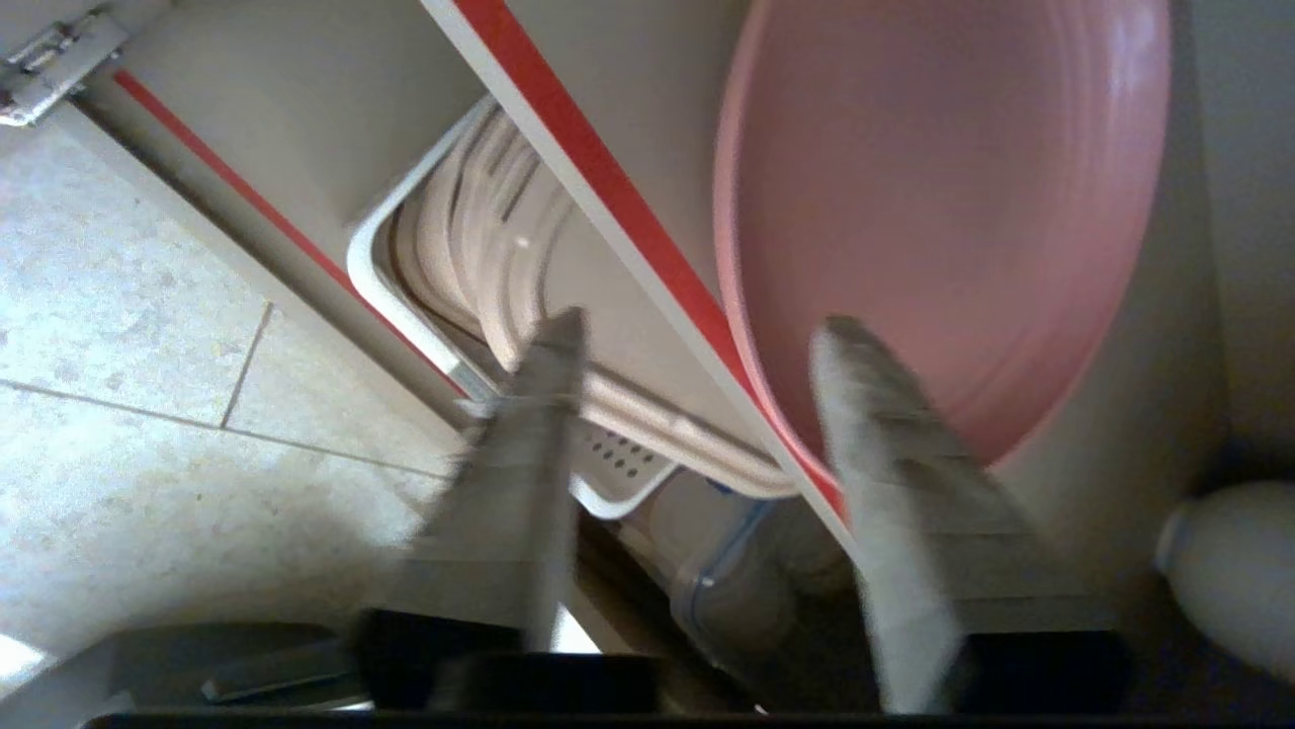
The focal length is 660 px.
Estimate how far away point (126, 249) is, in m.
0.486
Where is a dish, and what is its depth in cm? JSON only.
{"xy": [941, 203], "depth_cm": 21.5}
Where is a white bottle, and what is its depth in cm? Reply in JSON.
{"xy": [1228, 578], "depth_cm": 37.5}
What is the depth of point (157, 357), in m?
0.515
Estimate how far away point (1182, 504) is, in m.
0.407
